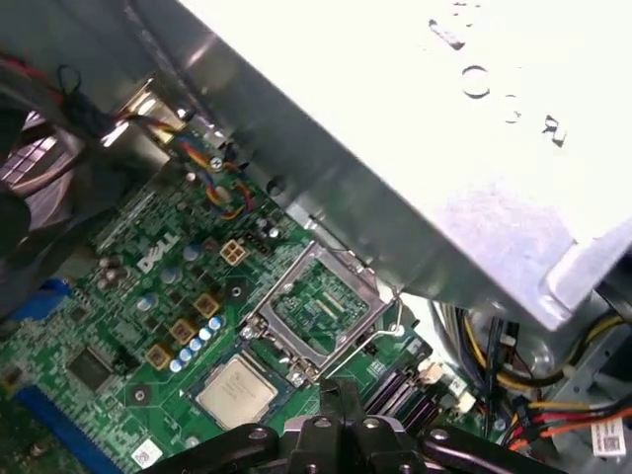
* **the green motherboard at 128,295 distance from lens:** 21.1 cm
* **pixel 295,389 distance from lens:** 20.7 cm
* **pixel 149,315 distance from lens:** 21.1 cm
